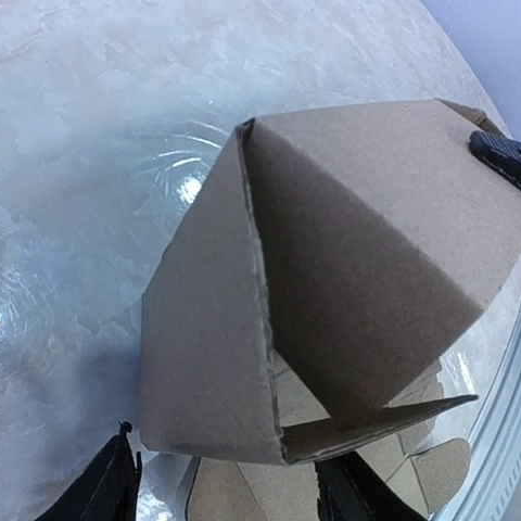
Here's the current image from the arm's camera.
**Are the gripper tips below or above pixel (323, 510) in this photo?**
Above.

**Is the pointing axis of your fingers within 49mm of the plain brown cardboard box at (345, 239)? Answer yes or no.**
No.

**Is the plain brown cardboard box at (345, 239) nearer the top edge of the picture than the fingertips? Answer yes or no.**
Yes.

